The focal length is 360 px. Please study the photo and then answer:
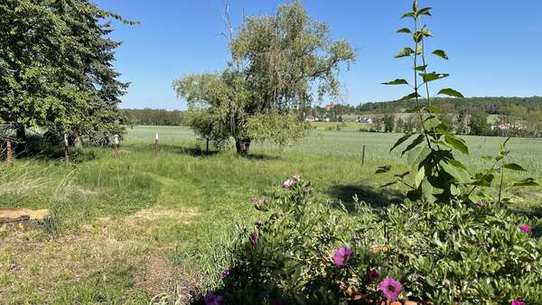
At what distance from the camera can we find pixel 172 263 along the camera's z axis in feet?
12.2

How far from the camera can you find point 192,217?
19.4 ft

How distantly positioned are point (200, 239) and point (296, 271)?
3.24m

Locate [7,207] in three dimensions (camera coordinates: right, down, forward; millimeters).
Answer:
(-3792, 800, 5176)

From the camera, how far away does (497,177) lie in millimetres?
10305

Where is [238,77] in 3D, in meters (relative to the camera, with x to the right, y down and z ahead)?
(-1.46, -3.33, 15.88)

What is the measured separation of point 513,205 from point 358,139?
43214 millimetres

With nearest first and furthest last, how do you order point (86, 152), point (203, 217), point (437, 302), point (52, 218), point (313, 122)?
point (437, 302), point (52, 218), point (203, 217), point (86, 152), point (313, 122)

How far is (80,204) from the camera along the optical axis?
5.97 metres

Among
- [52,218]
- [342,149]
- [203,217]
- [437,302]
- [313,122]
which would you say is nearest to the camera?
[437,302]

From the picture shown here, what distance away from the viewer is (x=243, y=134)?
15.7m

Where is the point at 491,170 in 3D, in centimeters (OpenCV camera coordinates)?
(134, 11, 219)

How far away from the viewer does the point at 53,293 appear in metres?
3.06

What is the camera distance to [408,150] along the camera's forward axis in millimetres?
2141

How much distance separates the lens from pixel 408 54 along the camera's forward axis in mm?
2141

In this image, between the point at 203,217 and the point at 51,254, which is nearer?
the point at 51,254

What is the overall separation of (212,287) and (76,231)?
3041mm

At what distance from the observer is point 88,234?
4.70 meters

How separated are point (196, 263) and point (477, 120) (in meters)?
77.7

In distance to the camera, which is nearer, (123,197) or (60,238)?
(60,238)

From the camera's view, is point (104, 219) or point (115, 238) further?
point (104, 219)

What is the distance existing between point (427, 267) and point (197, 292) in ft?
6.86

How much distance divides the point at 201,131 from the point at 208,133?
0.35 meters
